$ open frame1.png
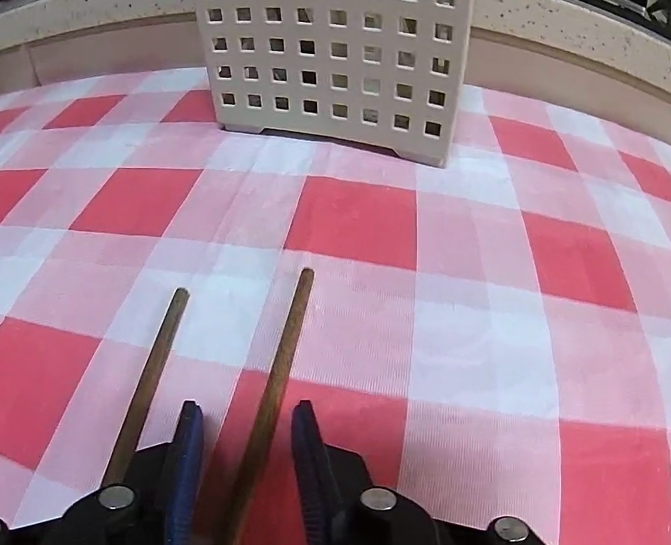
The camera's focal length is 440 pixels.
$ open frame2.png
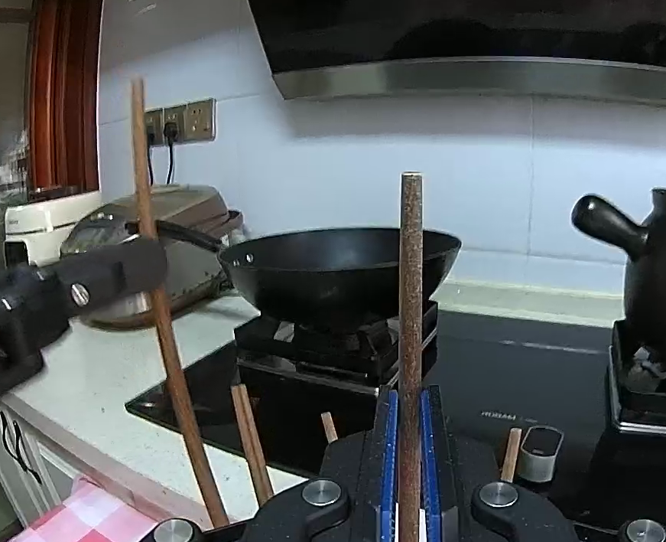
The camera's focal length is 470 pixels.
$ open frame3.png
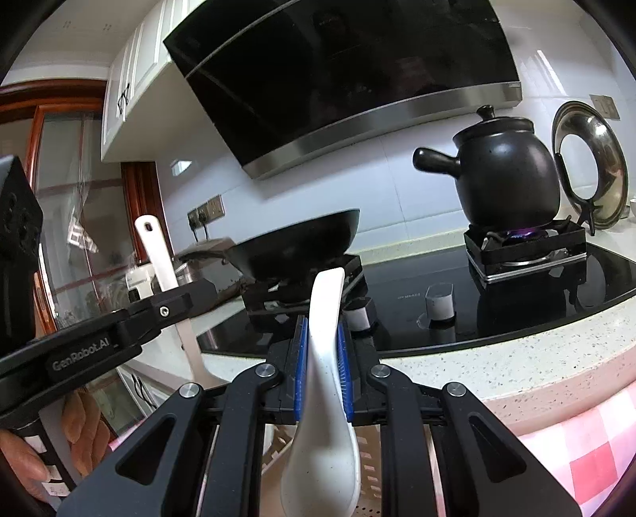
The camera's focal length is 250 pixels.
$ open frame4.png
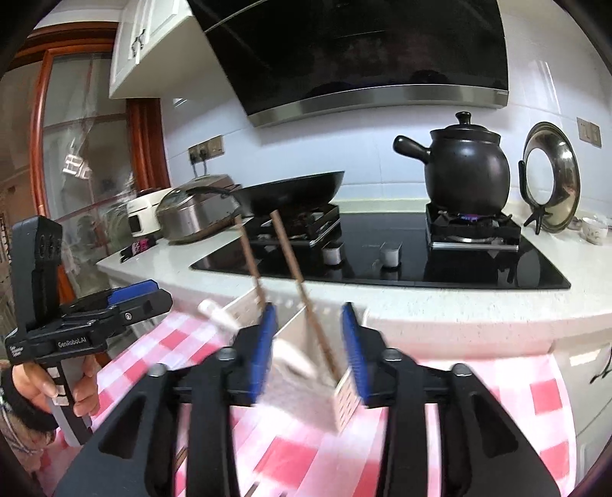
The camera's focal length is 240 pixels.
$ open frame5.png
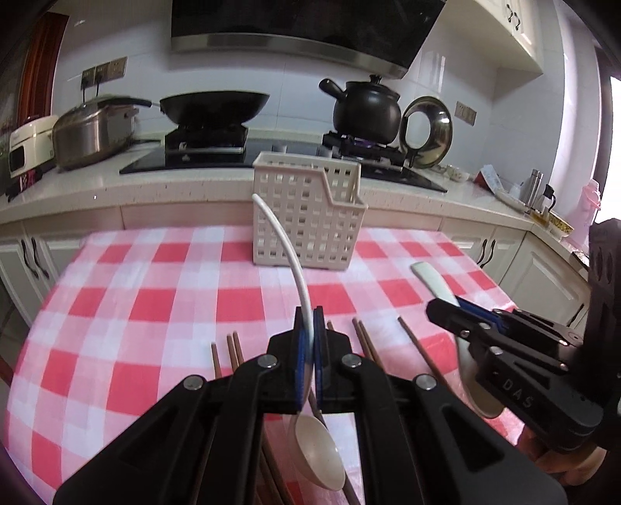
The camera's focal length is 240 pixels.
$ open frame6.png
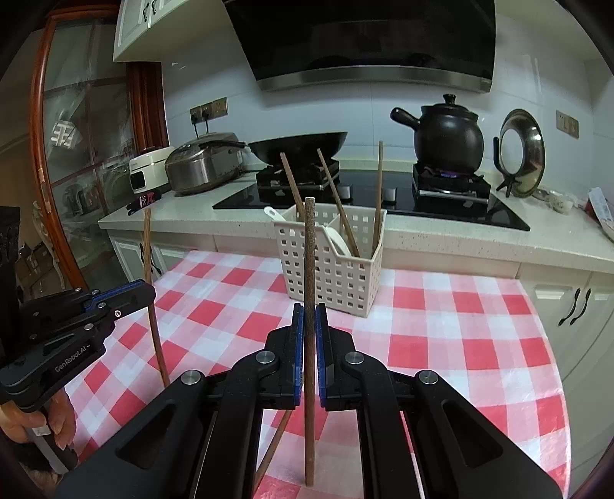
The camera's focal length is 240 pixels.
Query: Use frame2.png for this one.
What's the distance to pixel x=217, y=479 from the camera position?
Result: roughly 0.391 metres
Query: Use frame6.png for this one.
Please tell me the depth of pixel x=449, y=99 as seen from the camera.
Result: roughly 0.454 metres
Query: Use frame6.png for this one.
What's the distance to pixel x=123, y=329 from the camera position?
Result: roughly 0.343 metres
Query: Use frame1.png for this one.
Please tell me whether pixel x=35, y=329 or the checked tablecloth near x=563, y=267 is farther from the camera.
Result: the checked tablecloth near x=563, y=267
